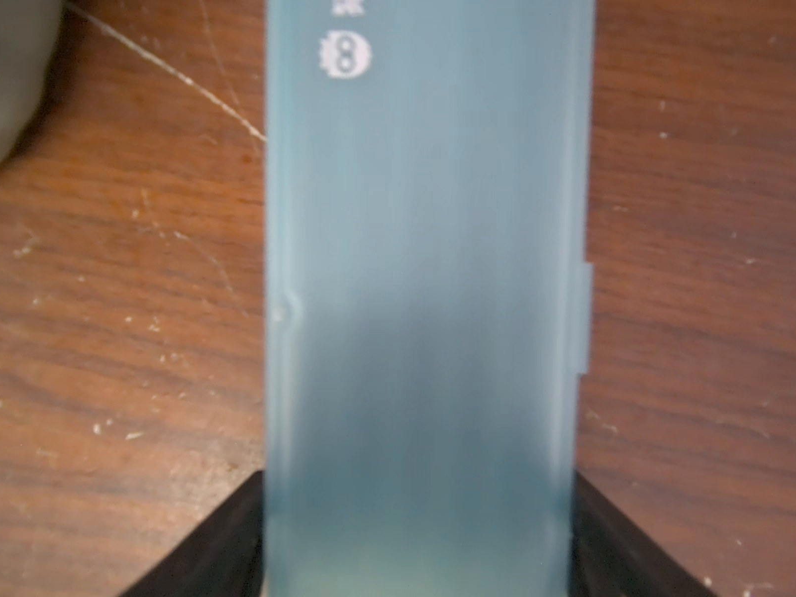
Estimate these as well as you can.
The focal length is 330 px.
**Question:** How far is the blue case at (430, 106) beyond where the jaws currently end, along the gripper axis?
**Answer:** ~0.028 meters

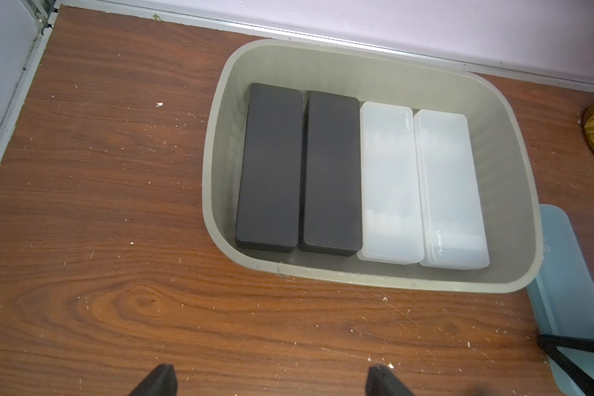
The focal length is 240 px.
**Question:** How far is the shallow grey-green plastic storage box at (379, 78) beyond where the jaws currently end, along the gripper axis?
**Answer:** ~0.298 meters

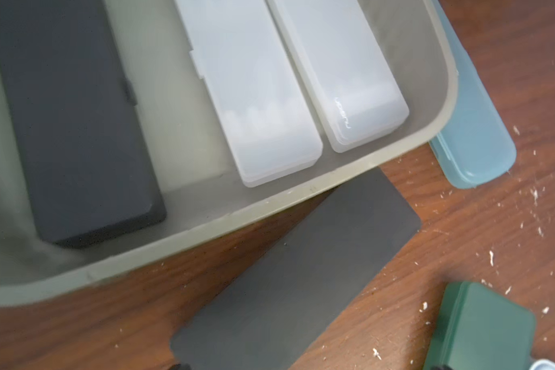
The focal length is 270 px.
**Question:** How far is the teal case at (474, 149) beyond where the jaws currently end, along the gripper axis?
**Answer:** ~0.189 meters

